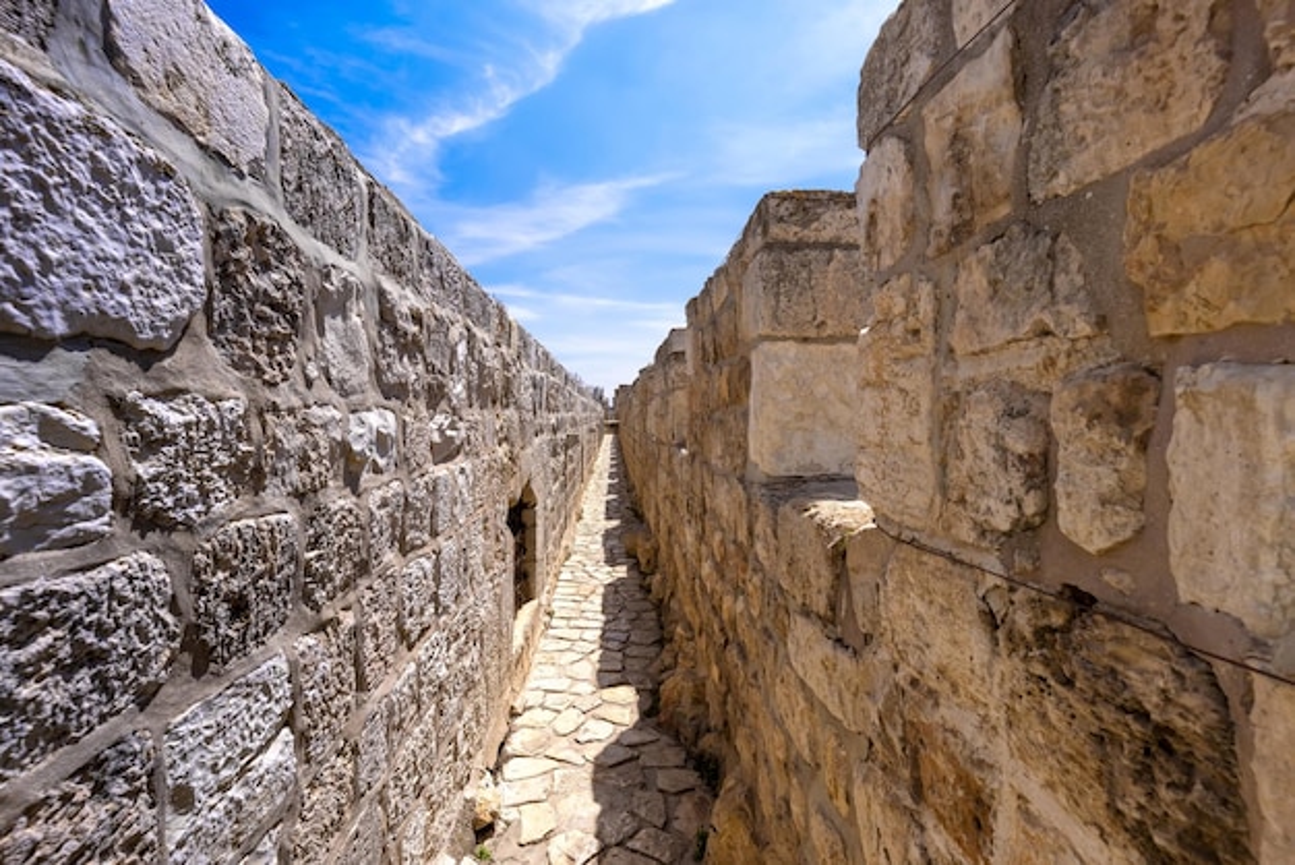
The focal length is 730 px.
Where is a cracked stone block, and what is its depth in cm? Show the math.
Position in the image: (973, 145)
Edges: (952, 247), (1004, 30)
Size in pixels = √((1004 - 952)² + (247 - 30)²) = 223 px
True size ≈ 40.7 cm
Distance = focal length × true size / size in pixels = 730 × 40.7 / 223 = 133.2 cm
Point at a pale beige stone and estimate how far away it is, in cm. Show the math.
Position in the image: (898, 404)
Edges: (896, 520), (902, 276)
Size in pixels = √((902 - 896)² + (520 - 276)²) = 244 px
True size ≈ 53.9 cm
Distance = focal length × true size / size in pixels = 730 × 53.9 / 244 = 161.3 cm
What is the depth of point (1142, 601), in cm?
103.2
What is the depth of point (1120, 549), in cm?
106.3
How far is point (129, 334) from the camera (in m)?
1.155
